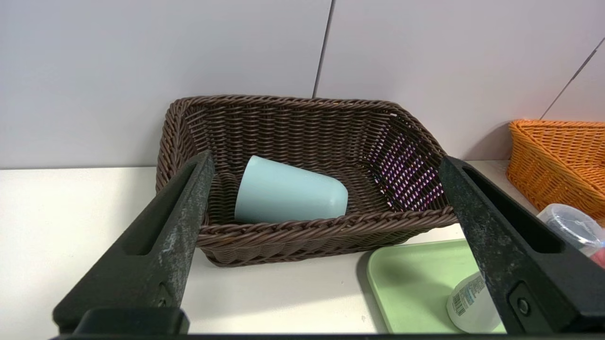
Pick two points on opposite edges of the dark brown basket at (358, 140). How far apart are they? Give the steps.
Real span ~ 18.6 cm
Opposite edges: (296, 98), (311, 257)
Apparent span = sqrt((311 - 296)**2 + (257 - 98)**2) = 160 px
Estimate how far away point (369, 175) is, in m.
0.437
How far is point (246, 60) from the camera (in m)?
0.334
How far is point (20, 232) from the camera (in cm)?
30.2
